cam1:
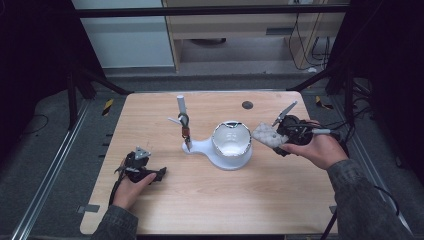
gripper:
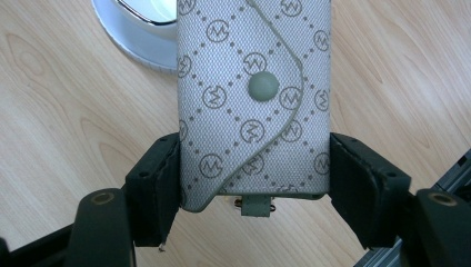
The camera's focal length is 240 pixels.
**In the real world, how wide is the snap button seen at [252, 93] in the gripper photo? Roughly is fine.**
0.01m

